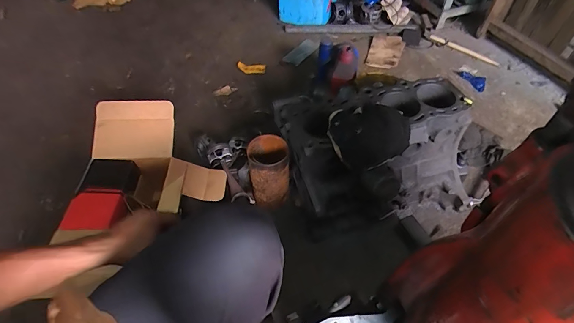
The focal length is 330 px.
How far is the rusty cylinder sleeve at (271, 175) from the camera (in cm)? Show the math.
Edges: (265, 134), (274, 207)
Physical size ≈ 18.6 cm
Size in pixels = √((274 - 265)² + (207 - 134)²) = 74 px
Depth = focal length · physical size / size in pixels = 330 · 18.6 / 74 = 82.9 cm
